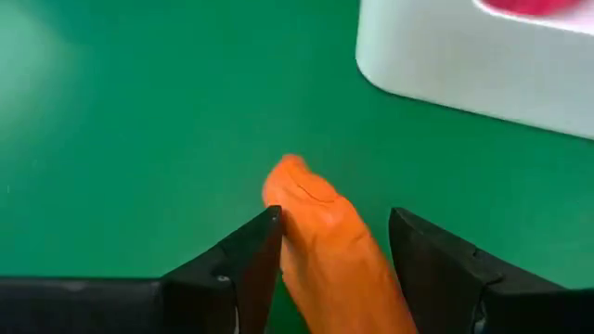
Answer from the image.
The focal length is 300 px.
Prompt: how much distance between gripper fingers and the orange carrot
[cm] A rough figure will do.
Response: 1cm

